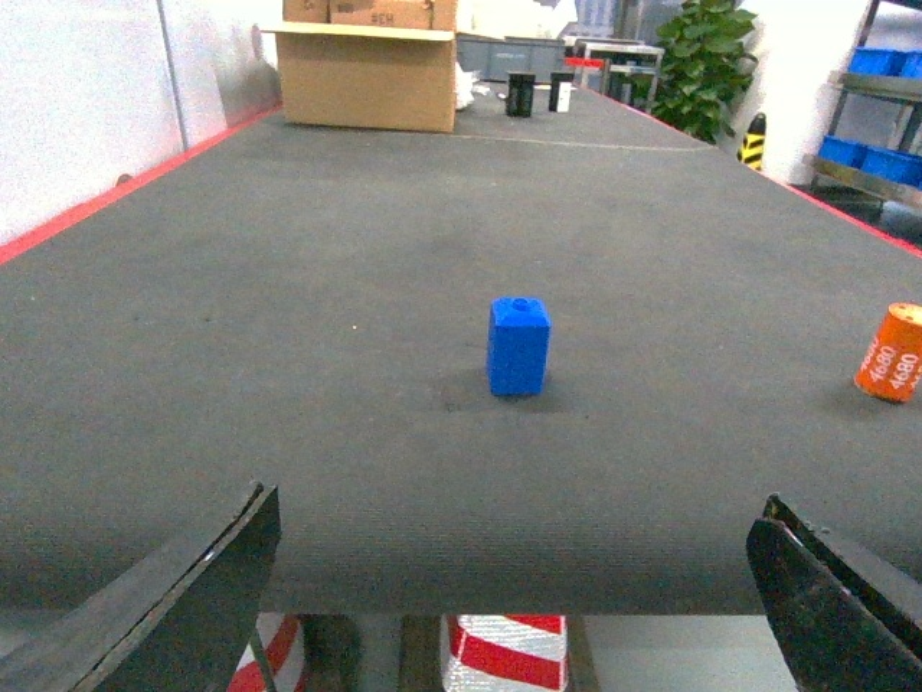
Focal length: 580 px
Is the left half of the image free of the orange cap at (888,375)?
Yes.
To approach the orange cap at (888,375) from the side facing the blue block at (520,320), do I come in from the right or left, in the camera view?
Left.
